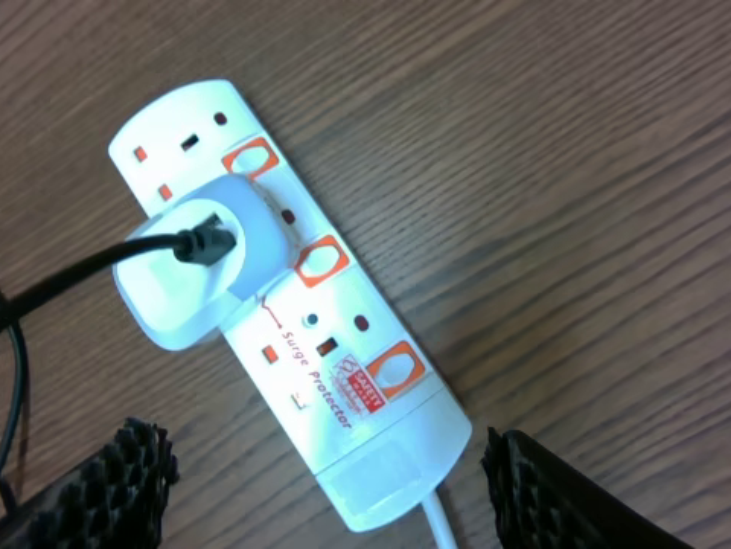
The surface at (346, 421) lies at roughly 202 millimeters from the camera.
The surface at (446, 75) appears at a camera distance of 230 millimeters.
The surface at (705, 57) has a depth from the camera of 217 millimeters.
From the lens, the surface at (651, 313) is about 214 millimeters away.
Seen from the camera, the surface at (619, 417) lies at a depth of 213 millimeters.
